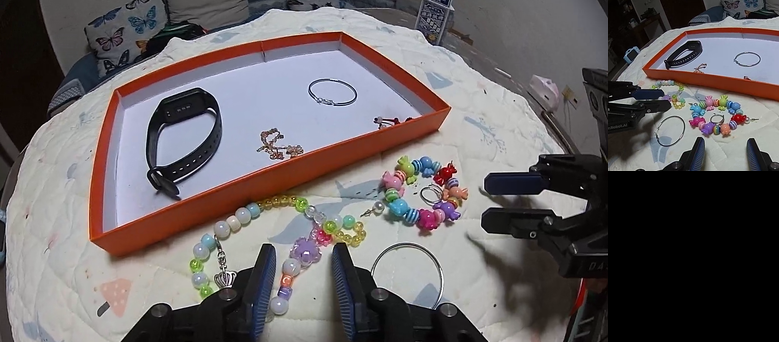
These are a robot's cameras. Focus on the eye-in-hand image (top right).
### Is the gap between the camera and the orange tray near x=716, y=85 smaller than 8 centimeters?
no

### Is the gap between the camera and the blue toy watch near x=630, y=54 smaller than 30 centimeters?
no

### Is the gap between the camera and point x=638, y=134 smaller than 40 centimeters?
yes

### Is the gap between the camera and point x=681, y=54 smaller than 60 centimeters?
yes

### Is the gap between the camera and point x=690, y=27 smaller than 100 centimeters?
yes

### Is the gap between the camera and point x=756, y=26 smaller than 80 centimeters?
yes

